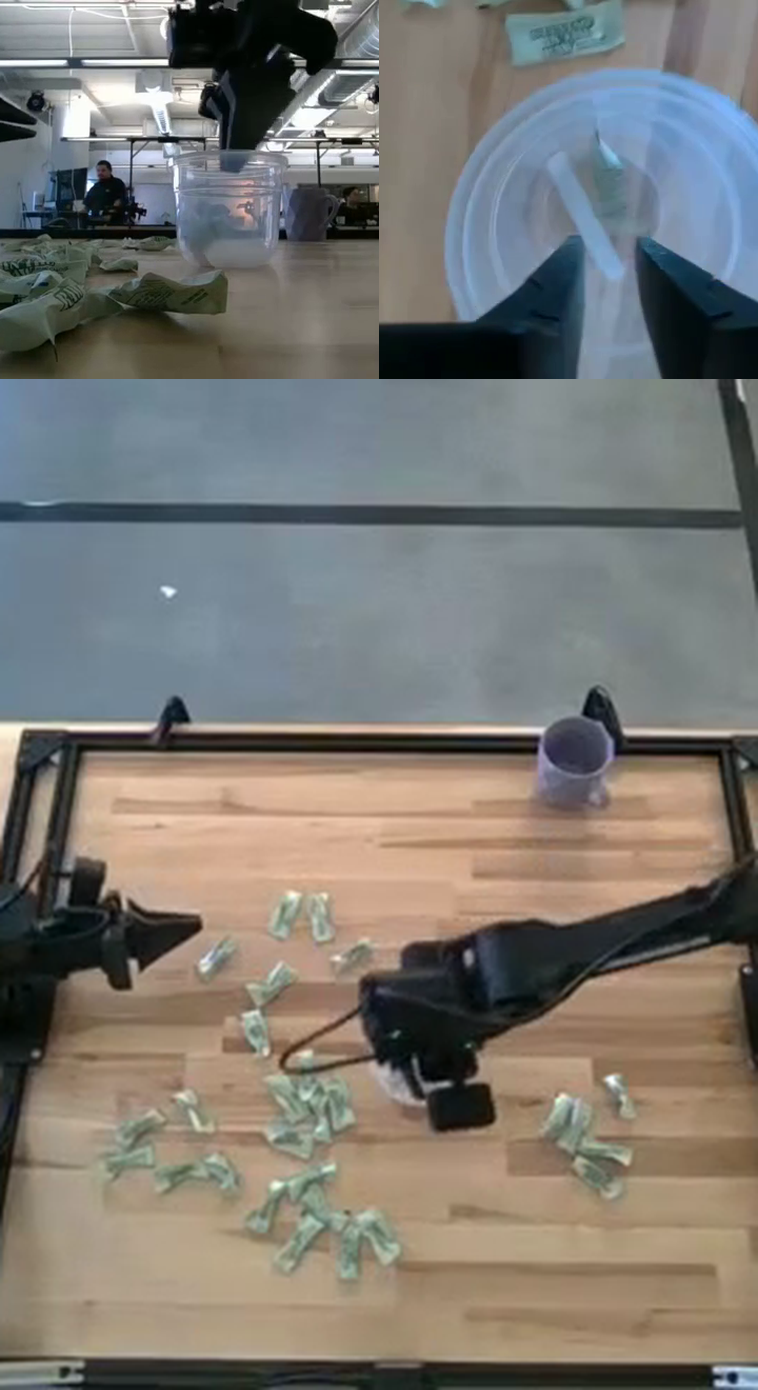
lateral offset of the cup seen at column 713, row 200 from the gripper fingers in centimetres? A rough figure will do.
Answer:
Right 6 centimetres.
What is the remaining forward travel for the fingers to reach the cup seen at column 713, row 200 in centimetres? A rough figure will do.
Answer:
7 centimetres.
